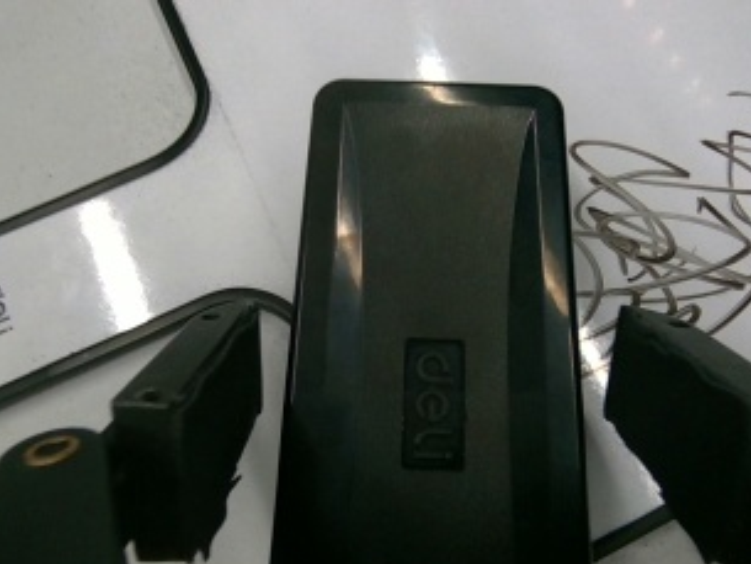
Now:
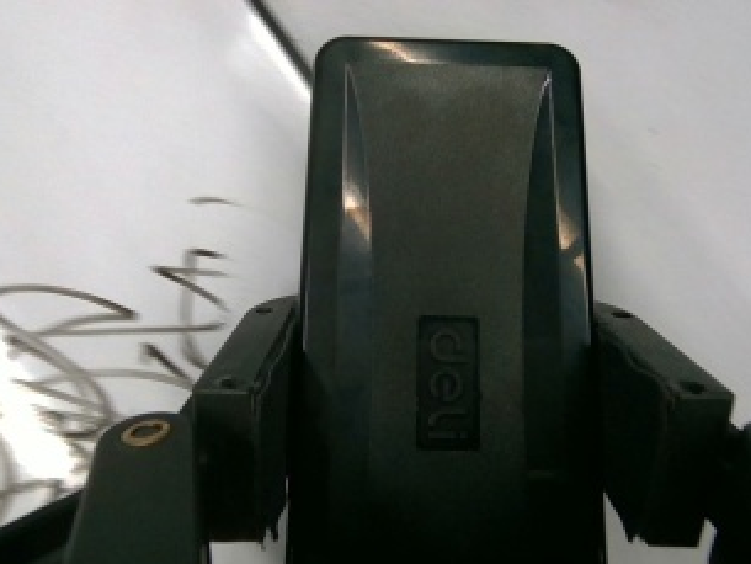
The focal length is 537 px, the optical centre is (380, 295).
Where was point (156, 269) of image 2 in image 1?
[700, 144]
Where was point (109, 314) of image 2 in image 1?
[664, 172]
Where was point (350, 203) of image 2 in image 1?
moved
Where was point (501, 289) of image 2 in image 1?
moved
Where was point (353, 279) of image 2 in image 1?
moved
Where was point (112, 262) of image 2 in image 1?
[663, 133]
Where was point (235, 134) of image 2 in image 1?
out of view
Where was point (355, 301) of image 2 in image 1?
moved
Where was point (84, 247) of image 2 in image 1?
[640, 119]
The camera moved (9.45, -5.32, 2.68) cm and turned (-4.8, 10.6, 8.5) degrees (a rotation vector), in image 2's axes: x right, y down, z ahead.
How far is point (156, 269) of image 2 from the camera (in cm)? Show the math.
Match in image 1: (700, 144)
Lens distortion: small
With the camera's turn undone = (700, 144) rotated by (4.8, -10.6, -8.5) degrees = (558, 72)
Parallax in x = 558 - 156 = 402 px
Pixels from centre = 558 - 380 = 178 px
Depth = (focal length · move right - pixels from centre · move ahead) / parallax = (537 · 9.45 - 178 · 2.68) / 402 = (5074.65 - 477.04) / 402 = 4597.61 / 402 = 11.4 cm
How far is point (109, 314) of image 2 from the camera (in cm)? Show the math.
Match in image 1: (664, 172)
Lens distortion: small
With the camera's turn undone = (664, 172) rotated by (4.8, -10.6, -8.5) degrees = (530, 103)
Parallax in x = 530 - 109 = 421 px
Pixels from centre = 530 - 380 = 150 px
Depth = (focal length · move right - pixels from centre · move ahead) / parallax = (537 · 9.45 - 150 · 2.68) / 421 = (5074.65 - 402) / 421 = 4672.65 / 421 = 11.1 cm
